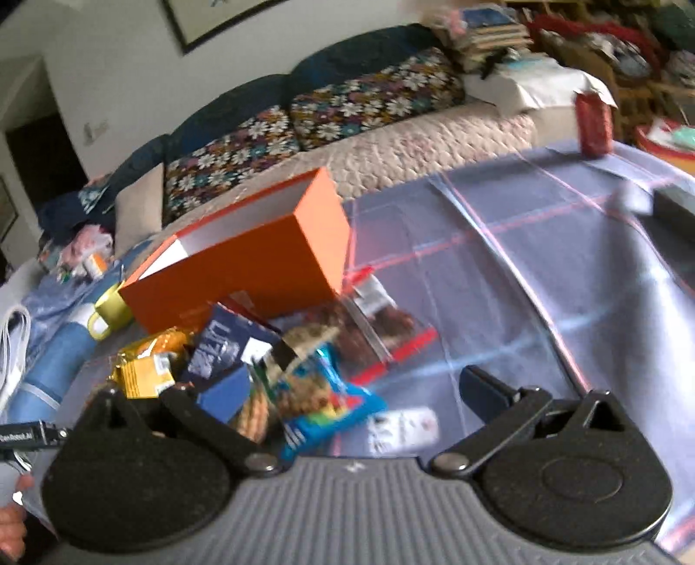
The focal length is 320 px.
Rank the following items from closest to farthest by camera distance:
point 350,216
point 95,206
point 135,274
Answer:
1. point 135,274
2. point 350,216
3. point 95,206

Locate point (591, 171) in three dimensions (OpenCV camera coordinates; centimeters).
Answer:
(34.0, -17.1, 36.1)

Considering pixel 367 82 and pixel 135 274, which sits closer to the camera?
pixel 135 274

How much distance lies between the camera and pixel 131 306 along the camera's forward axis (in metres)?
0.353

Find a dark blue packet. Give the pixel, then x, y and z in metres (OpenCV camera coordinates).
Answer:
[226,348], at (-0.111, 0.050, 0.255)

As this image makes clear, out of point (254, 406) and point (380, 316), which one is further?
point (380, 316)

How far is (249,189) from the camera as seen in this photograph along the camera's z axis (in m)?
1.067

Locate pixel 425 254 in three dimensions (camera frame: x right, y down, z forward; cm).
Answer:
(7.1, -3.7, 33.9)

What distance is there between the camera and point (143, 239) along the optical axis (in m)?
1.345

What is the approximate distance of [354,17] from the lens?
1284 millimetres

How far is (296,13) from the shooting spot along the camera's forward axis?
4.147 ft

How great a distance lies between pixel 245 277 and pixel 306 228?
82mm

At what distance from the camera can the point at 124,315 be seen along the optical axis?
0.512 meters

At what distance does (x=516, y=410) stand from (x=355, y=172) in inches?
34.16

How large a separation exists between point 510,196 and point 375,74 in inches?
47.31

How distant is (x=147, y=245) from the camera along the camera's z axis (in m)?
1.174

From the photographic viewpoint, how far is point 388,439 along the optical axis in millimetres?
186

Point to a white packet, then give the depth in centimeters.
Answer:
(404, 428), 18.8 centimeters

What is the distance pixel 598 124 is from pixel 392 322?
0.467m
